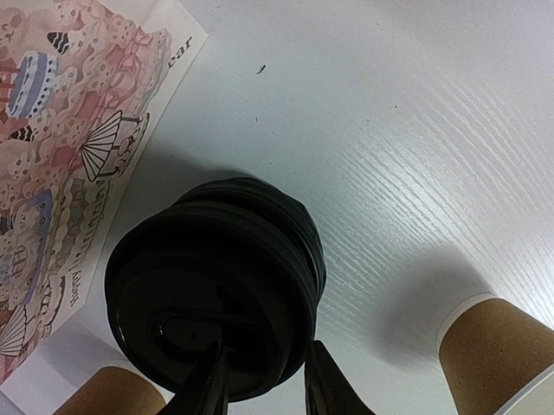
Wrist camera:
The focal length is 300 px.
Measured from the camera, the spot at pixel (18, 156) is 2.6in away.
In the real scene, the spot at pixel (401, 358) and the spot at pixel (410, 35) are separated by 8.2in, point to point.
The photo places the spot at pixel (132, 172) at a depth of 6.4in.
